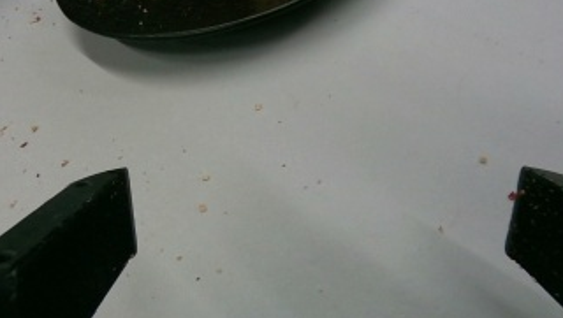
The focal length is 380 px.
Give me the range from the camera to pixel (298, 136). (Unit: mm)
155mm.
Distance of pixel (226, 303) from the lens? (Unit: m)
0.124m.
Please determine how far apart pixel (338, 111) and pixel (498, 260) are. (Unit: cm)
7.9cm.
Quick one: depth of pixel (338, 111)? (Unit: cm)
15.9cm.
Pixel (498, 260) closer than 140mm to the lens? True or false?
True.
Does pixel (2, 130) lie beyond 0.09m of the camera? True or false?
True.
